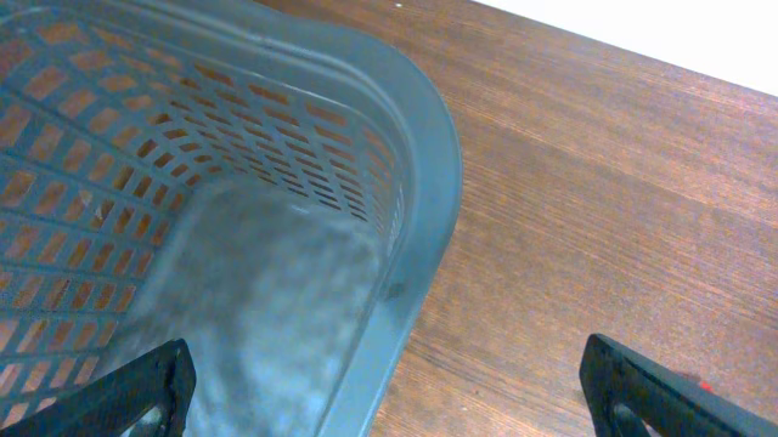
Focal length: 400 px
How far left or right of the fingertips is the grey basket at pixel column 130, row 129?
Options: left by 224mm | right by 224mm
left by 224mm
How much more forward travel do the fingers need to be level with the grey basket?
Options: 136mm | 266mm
266mm
